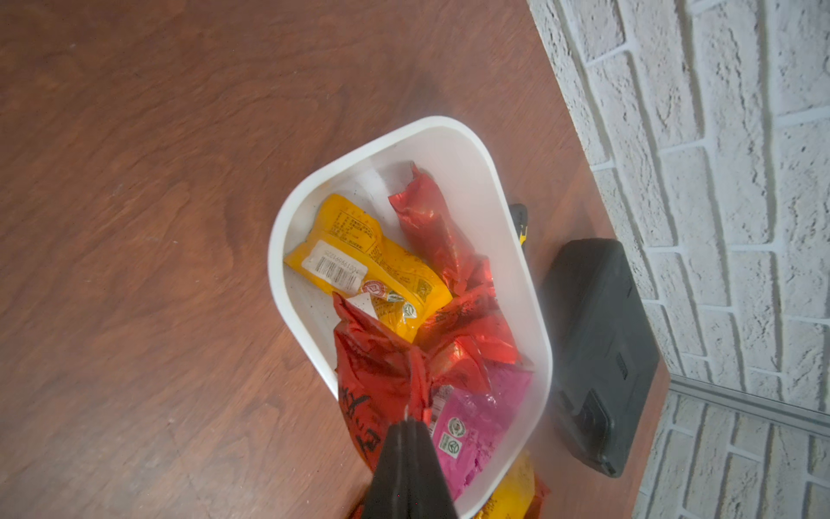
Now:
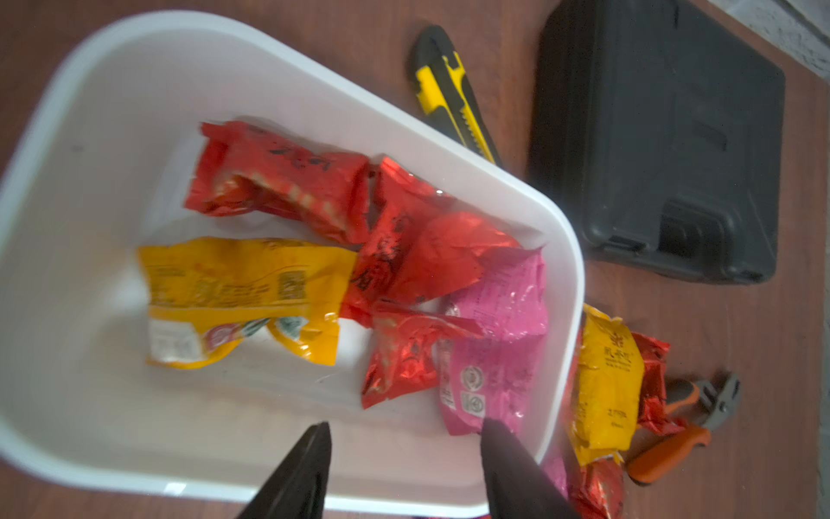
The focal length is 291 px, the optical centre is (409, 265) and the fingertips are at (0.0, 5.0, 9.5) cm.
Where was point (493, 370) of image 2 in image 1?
[471, 430]
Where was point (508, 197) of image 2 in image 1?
[531, 327]
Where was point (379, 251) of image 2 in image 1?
[460, 307]
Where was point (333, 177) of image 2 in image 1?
[462, 249]
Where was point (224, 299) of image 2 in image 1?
[385, 268]
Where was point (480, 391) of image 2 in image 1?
[459, 439]
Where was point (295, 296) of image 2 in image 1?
[423, 298]
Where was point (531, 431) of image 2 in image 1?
[480, 486]
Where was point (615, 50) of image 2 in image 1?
[602, 288]
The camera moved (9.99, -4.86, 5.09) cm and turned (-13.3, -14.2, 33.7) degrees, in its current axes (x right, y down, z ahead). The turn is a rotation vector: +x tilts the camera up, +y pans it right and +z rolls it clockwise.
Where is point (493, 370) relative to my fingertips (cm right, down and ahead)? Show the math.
Match in image 1: (471, 430)
Lens distortion: small
Without the rotation = (471, 430) rotated by (13.3, 14.2, -33.7) degrees = (608, 284)
Disparity in x = 608 − 493 = 115 px
Pixels from centre = 608 − 409 = 199 px
Depth = (focal length × move right − pixels from centre × move ahead) ÷ disparity = (291 × 9.99 − 199 × 5.09) ÷ 115 = (2907.09 − 1012.91) ÷ 115 = 1894.18 ÷ 115 = 16.5 cm
Right of the camera ≈ 4.8 cm
Down from the camera ≈ 5.5 cm
From the fingertips = (right, down, depth) − fingertips = (4.8, 5.5, 16.5) − (0.0, 5.0, 9.5) = (4.8, 0.5, 7.0) cm
Between the fingers? no
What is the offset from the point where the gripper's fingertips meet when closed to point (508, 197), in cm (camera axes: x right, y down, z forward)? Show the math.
Match in image 1: (531, 327)
Lens distortion: small
Without the rotation = (531, 327) rotated by (13.3, 14.2, -33.7) degrees = (622, 153)
Disparity in x = 622 − 508 = 114 px
Pixels from centre = 622 − 409 = 213 px
Depth = (focal length × move right − pixels from centre × move ahead) ÷ disparity = (291 × 9.99 − 213 × 5.09) ÷ 114 = (2907.09 − 1084.17) ÷ 114 = 1822.92 ÷ 114 = 16.0 cm
Right of the camera ≈ 5.5 cm
Down from the camera ≈ -3.6 cm
From the fingertips = (right, down, depth) − fingertips = (5.5, -3.6, 16.0) − (0.0, 5.0, 9.5) = (5.5, -8.6, 6.5) cm
Between the fingers? no
